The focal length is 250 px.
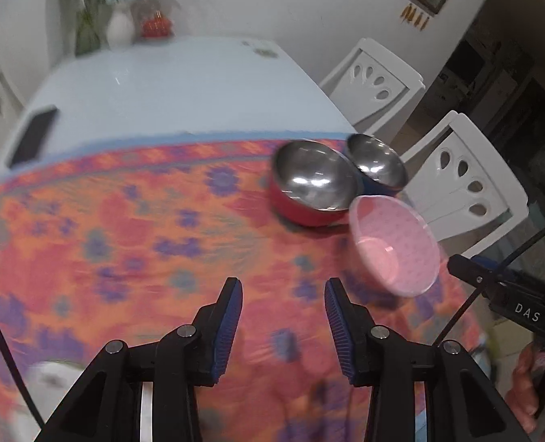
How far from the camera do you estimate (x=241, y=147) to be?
381 mm

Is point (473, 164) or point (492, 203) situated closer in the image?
point (492, 203)

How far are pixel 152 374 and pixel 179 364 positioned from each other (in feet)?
0.047

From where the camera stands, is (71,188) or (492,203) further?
(492,203)

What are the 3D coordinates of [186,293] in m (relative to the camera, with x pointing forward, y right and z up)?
(0.239, -0.089, -0.074)

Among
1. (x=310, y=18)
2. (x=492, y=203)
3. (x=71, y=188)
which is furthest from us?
(x=310, y=18)

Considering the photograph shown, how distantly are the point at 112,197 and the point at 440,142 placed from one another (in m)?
0.812

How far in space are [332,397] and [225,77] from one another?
0.643m

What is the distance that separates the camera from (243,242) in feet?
0.947

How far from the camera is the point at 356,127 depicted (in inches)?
30.81

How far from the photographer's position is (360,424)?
19.5cm

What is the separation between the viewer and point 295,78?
619 mm

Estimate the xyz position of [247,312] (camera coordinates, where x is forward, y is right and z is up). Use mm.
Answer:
(245, -27, -95)

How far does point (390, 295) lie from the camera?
29.9 cm

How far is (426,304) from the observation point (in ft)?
0.999

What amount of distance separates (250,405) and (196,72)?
25.56 inches

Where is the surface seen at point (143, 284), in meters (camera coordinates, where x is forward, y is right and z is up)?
(0.229, -0.134, -0.066)

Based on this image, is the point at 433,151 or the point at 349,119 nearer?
the point at 433,151

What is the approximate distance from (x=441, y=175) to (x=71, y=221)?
81.6cm

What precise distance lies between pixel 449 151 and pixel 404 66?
307mm

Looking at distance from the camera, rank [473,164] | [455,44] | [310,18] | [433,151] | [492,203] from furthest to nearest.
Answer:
[455,44] > [310,18] > [433,151] > [473,164] > [492,203]

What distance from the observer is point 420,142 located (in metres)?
0.622

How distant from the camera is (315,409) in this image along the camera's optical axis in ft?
0.659
